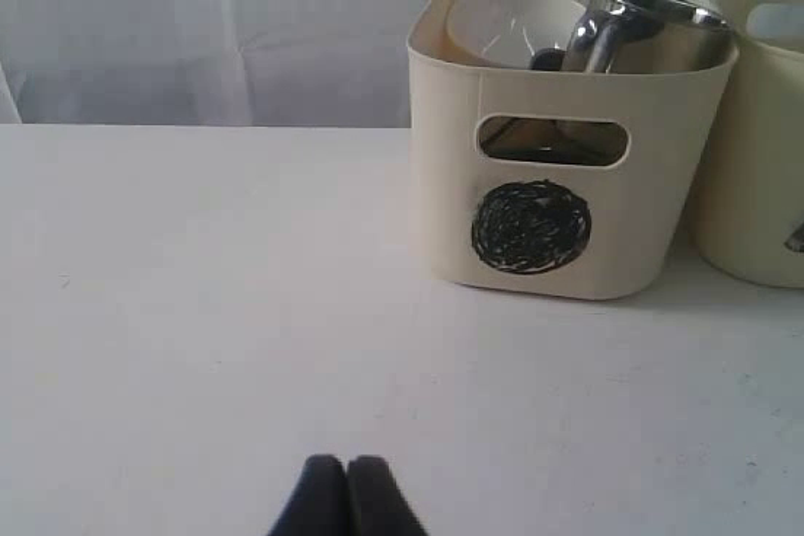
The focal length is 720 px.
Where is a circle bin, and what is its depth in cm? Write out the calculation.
Position in the image: (557, 175)
Endpoints: (412, 135), (691, 181)
Size in pixels = √((691 − 412)² + (181 − 135)²) = 283 px
Real size ≈ 15.6 cm
Distance from the camera = focal length × real size / size in pixels = 720 × 15.6 / 283 = 39.7 cm
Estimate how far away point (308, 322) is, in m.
0.440
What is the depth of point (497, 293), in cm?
45.9
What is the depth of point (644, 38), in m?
0.388
